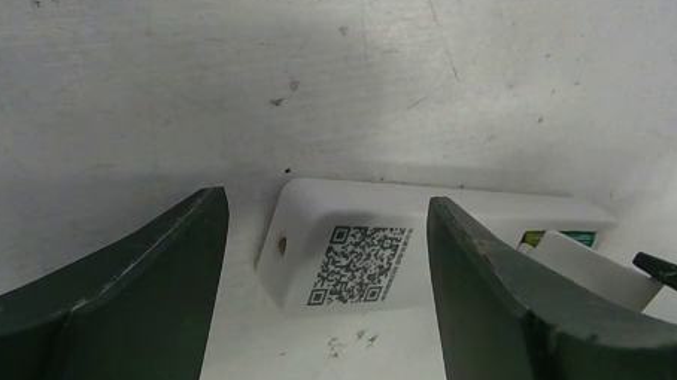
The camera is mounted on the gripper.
1. What's the lateral misalignment of the QR label relative to the jaws?
10 millimeters to the right
